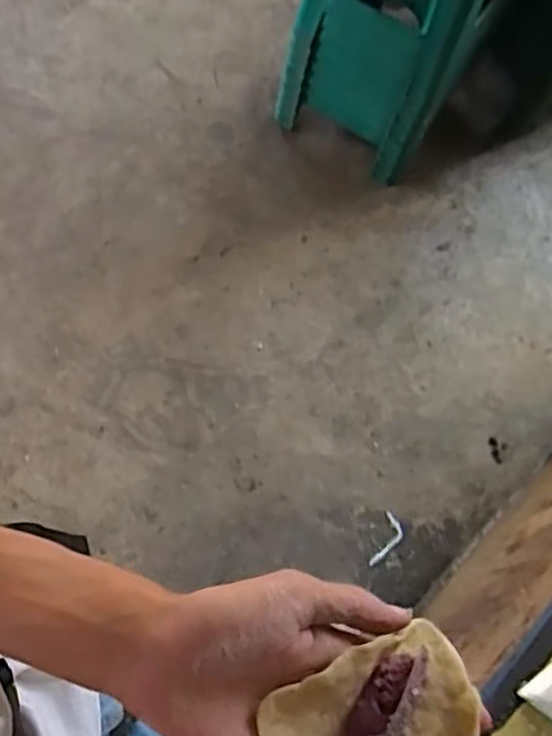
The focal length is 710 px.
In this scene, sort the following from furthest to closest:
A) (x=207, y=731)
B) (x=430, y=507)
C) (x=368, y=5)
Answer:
1. (x=430, y=507)
2. (x=368, y=5)
3. (x=207, y=731)

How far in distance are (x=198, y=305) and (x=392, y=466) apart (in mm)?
551

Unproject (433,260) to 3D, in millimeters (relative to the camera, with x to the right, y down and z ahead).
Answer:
(348, -241, 1712)

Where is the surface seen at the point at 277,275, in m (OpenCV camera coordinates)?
(-0.006, -0.212, 1.692)

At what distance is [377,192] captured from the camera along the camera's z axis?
5.661 feet

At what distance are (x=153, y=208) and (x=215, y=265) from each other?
205 mm

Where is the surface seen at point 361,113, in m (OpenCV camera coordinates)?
(0.174, -0.546, 1.613)

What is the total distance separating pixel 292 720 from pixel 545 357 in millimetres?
1462

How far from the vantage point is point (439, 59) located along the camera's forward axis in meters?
1.438

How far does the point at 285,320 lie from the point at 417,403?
13.32 inches

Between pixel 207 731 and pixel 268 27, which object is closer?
pixel 207 731

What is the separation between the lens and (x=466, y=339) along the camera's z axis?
1.655 m

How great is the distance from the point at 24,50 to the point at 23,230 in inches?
20.11

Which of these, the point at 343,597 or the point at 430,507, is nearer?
the point at 343,597

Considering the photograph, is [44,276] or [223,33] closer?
[44,276]

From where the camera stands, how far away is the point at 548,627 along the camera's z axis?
0.751 metres

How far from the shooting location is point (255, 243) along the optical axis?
1704 millimetres

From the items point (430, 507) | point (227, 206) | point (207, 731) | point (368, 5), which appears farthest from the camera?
point (227, 206)

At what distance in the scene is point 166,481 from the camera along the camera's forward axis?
1.505 metres

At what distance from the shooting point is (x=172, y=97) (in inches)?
70.51

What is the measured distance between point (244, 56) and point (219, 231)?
0.462 metres

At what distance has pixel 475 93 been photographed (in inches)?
69.07

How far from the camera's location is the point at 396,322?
1.642 metres
